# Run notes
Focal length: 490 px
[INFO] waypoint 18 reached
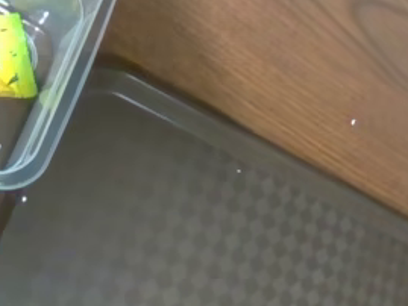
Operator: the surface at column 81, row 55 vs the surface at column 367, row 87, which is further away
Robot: surface at column 367, row 87
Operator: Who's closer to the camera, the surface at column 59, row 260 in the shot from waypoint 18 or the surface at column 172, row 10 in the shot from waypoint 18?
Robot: surface at column 59, row 260 in the shot from waypoint 18
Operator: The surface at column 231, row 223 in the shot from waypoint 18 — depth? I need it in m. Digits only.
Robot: 0.380
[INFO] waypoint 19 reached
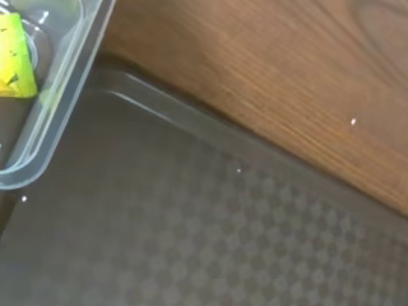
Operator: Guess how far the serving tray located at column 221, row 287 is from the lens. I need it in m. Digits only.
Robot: 0.367
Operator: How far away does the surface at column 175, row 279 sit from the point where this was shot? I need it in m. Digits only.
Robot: 0.351
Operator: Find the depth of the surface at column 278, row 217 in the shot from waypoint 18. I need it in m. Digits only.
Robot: 0.401
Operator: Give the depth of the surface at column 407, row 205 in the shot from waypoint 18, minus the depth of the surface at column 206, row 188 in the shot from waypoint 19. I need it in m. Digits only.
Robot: 0.105
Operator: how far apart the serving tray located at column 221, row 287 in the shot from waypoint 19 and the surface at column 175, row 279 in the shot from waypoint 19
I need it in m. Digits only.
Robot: 0.039
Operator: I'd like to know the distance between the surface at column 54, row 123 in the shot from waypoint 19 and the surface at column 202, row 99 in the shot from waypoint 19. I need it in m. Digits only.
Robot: 0.169
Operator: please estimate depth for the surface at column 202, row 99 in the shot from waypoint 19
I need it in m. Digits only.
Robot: 0.387
